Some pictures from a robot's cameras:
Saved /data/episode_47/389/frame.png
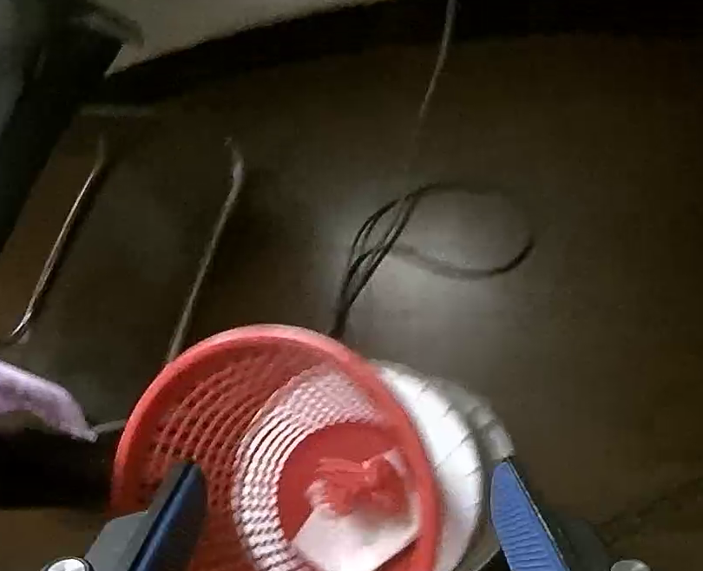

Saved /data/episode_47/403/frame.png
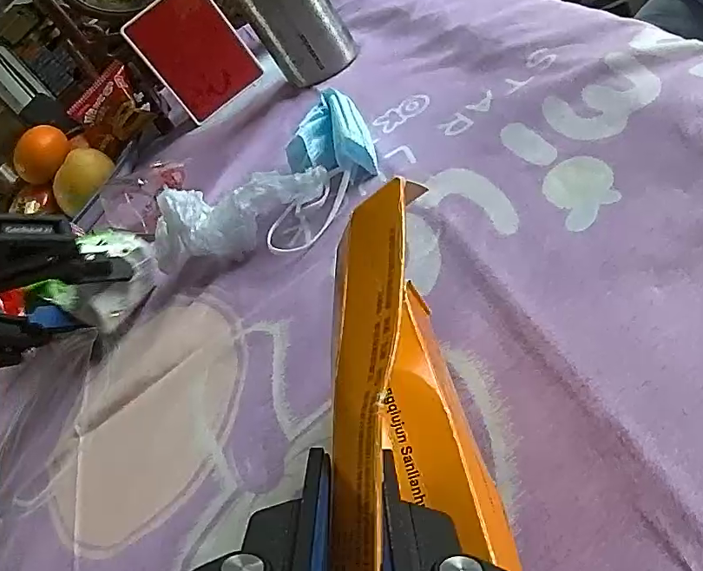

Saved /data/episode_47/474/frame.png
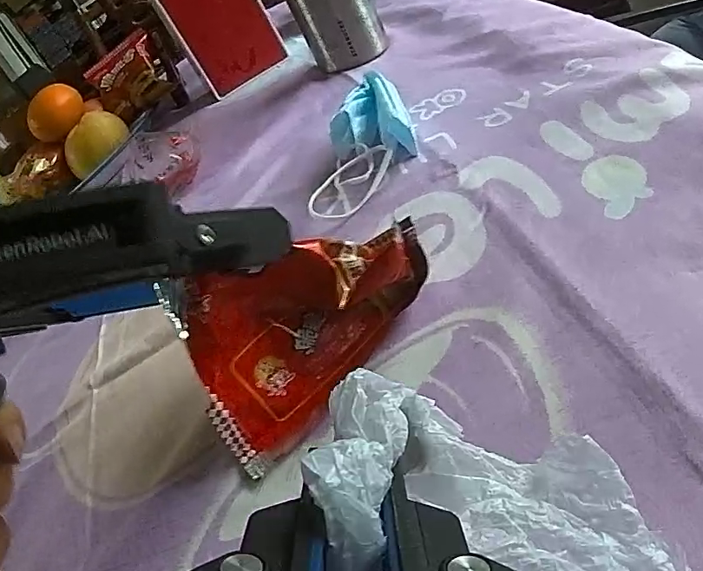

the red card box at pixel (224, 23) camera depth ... 51.2 centimetres
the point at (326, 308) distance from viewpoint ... 20.9 centimetres
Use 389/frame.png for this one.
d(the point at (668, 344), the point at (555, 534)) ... 62.1 centimetres
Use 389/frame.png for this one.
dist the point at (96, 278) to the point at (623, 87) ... 99.8 centimetres
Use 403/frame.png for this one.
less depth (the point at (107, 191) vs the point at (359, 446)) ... The point at (359, 446)
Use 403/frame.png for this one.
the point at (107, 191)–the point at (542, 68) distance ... 45.3 centimetres
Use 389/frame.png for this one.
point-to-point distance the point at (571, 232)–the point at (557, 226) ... 2.1 centimetres
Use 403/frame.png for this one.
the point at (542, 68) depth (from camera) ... 27.3 centimetres
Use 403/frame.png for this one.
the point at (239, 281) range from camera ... 29.4 centimetres
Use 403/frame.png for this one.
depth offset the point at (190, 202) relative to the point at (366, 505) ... 21.4 centimetres
